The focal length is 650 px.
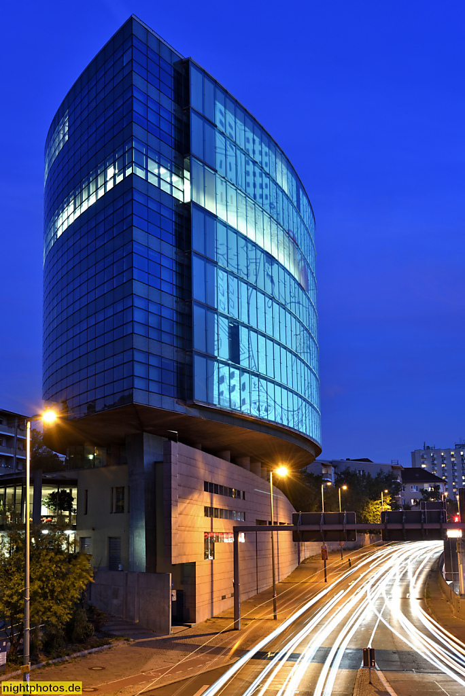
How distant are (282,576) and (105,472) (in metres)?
32.1

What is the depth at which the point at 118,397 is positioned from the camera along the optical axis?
1858 inches

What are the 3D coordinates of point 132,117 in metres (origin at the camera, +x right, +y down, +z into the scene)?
(-7.53, -17.46, 49.22)

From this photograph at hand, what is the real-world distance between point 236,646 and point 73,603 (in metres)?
9.69

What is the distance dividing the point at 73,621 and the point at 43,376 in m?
36.4

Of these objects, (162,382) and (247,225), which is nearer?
(162,382)

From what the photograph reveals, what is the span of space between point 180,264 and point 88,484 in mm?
21886

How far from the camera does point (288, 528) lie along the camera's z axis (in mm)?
43312

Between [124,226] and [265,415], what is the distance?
74.1ft

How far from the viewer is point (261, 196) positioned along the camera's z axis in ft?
214

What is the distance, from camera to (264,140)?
67.5m

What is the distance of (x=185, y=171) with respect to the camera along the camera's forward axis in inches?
2100

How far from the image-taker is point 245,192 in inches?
2422

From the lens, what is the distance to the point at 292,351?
70125 mm

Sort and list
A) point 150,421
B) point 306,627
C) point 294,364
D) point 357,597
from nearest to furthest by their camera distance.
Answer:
point 306,627
point 150,421
point 357,597
point 294,364

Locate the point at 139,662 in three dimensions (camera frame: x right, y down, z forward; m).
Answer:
(-4.60, 15.60, 32.28)

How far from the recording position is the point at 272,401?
63062 mm

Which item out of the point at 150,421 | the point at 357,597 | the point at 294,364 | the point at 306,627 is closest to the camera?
the point at 306,627

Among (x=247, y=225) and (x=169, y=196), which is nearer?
(x=169, y=196)

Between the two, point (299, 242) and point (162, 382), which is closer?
point (162, 382)

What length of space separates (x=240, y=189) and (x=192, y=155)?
27.0ft

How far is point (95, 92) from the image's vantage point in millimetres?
55125

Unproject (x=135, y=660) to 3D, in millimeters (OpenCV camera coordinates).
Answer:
(-4876, 15722, 32750)
